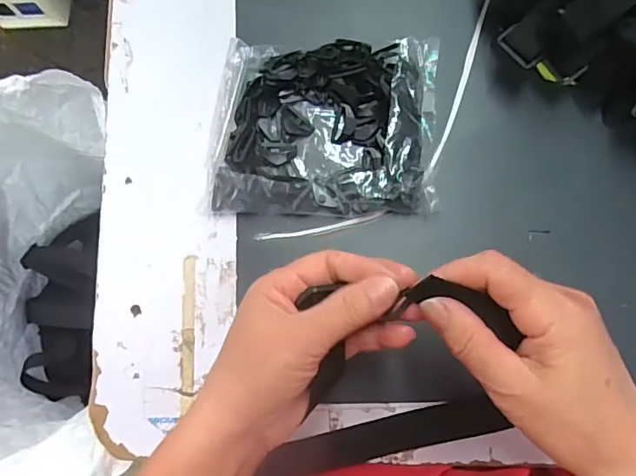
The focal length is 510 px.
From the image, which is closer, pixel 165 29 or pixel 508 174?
pixel 508 174

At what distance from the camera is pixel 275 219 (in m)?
0.40

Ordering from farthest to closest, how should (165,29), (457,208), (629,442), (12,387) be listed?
(12,387)
(165,29)
(457,208)
(629,442)

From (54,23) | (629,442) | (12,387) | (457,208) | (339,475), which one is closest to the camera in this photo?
(629,442)

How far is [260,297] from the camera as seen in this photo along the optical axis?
27.2cm

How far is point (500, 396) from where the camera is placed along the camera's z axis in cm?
24.0

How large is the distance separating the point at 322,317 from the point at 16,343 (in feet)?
1.93

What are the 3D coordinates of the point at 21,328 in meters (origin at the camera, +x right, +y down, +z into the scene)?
(-0.405, 0.124, 0.692)

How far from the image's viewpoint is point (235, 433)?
9.64 inches

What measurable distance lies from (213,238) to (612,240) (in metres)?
0.30

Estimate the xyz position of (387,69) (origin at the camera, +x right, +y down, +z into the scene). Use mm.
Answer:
(53, -128, 386)

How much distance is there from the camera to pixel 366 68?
39.6 cm

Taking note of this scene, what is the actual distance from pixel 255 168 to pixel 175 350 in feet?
0.50

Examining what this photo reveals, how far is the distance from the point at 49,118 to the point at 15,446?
0.32 m

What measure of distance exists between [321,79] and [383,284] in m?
0.21

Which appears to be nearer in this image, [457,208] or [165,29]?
[457,208]

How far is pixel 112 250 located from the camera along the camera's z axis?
0.40m

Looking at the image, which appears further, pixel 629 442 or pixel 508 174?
pixel 508 174

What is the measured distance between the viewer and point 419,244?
391 mm

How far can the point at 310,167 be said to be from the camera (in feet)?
1.31

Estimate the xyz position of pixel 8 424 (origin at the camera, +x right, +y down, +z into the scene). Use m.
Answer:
(-0.322, 0.193, 0.526)

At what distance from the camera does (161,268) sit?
1.312 feet
